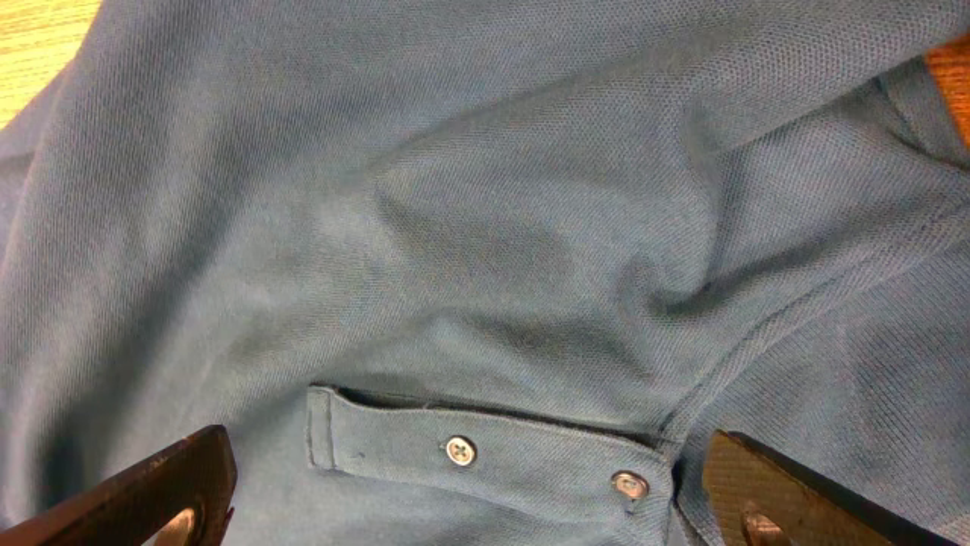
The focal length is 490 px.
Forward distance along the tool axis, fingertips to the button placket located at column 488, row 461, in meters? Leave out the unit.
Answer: 0.070
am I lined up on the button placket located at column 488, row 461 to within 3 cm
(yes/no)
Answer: No.
